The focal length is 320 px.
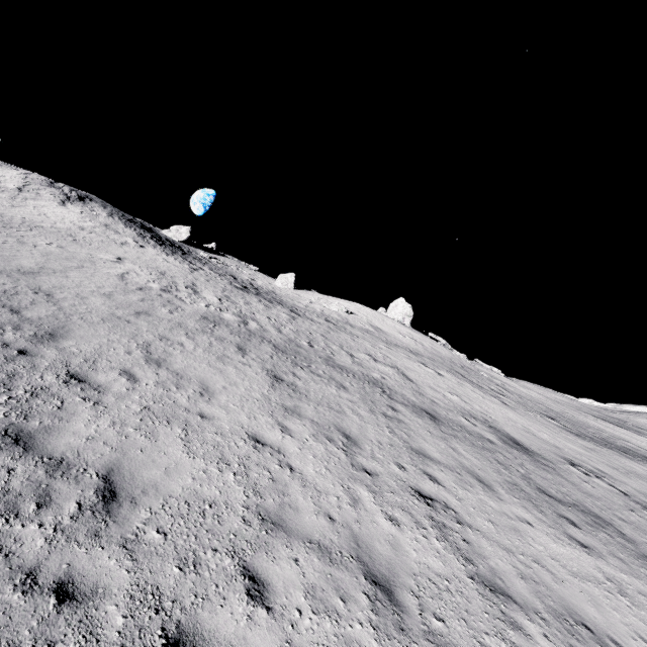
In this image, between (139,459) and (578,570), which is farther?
(578,570)

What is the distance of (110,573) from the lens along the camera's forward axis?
11.9ft

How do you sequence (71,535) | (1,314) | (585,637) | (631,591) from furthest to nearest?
(1,314)
(631,591)
(585,637)
(71,535)

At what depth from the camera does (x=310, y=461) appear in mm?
7297

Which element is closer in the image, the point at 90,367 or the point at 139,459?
the point at 139,459

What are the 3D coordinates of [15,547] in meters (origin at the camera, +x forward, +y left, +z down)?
(3.52, 3.35, 2.44)

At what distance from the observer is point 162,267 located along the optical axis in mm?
23203

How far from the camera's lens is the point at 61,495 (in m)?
4.30

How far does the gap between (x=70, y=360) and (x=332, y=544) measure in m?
7.00

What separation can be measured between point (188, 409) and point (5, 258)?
445 inches

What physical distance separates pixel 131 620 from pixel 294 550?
223 centimetres

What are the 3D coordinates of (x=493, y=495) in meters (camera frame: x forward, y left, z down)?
(8.80, -4.63, 4.69)

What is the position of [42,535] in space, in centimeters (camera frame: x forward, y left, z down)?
(375, 325, 246)

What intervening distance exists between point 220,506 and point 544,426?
21.2 metres

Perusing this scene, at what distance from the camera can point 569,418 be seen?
28.0m

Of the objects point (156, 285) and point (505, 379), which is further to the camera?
point (505, 379)

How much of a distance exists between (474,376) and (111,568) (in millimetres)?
29851

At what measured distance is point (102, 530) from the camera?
4.07 metres

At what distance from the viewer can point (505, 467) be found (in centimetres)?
1096

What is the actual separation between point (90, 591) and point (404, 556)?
15.1 feet

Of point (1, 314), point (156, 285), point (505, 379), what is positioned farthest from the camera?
point (505, 379)

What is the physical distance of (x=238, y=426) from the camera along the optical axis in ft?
24.8

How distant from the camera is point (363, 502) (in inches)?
259
